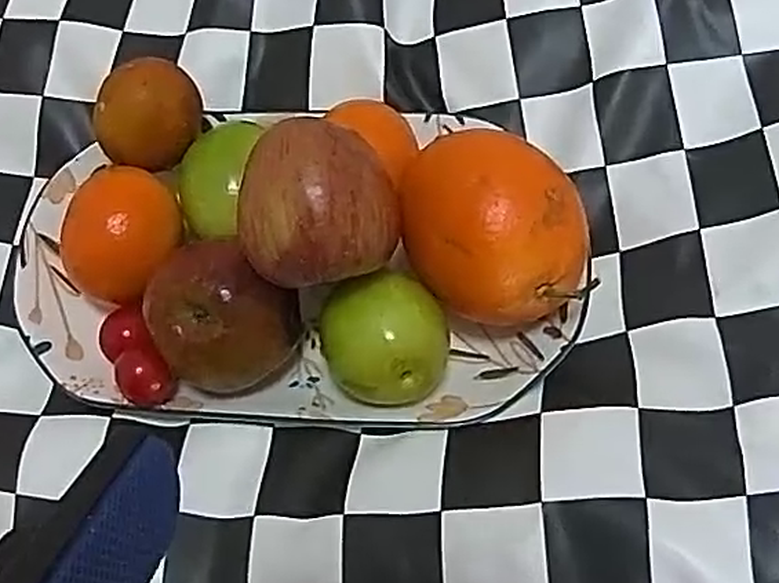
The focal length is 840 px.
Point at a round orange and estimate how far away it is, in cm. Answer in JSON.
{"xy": [494, 222], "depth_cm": 33.8}
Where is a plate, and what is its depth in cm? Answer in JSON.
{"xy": [494, 365], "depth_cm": 36.5}
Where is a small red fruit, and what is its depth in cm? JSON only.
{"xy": [142, 378], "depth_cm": 33.1}
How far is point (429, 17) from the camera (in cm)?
45.7
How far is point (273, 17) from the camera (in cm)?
43.8
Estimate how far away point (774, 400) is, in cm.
32.8
